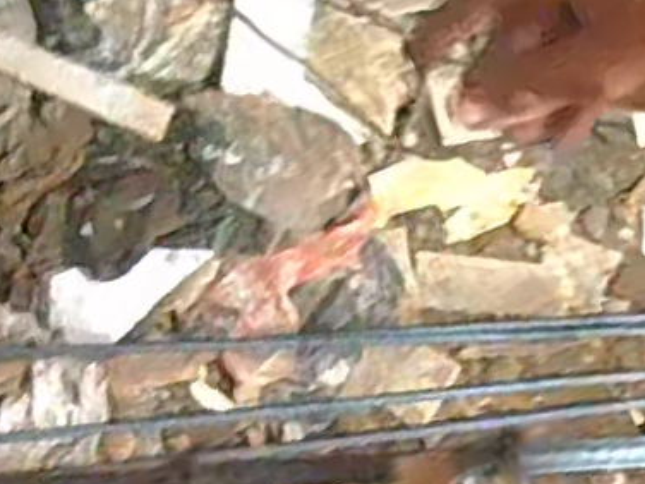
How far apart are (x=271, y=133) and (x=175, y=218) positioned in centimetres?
16.7

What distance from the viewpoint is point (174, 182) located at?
125.2 cm

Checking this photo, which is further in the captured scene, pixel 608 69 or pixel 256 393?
pixel 256 393

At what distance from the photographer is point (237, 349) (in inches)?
51.02

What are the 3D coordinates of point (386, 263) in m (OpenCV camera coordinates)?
(0.082, 0.028, 1.333)

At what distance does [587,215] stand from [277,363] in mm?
465

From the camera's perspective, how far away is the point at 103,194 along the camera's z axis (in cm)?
124.5

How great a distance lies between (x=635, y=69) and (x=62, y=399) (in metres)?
1.02

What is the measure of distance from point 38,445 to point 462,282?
57.2 centimetres

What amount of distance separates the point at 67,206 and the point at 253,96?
0.27 metres

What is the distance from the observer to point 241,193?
128.9 centimetres

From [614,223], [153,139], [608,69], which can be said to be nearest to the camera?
[608,69]

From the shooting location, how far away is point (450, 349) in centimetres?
134.0

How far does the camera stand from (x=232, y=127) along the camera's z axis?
1.30 m

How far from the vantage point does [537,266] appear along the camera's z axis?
1.37 meters

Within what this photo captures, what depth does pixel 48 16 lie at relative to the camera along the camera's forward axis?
1.28 metres

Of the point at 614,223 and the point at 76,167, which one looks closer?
the point at 76,167

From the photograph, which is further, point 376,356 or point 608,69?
point 376,356

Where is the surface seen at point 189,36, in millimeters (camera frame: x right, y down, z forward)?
(-167, -256, 1306)

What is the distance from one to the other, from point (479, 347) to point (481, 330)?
2.2 centimetres

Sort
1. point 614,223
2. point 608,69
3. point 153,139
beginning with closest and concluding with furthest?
point 608,69
point 153,139
point 614,223

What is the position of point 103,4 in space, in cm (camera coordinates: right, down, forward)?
(-27.1, -29.4, 128.7)

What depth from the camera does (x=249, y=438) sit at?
51.39 inches
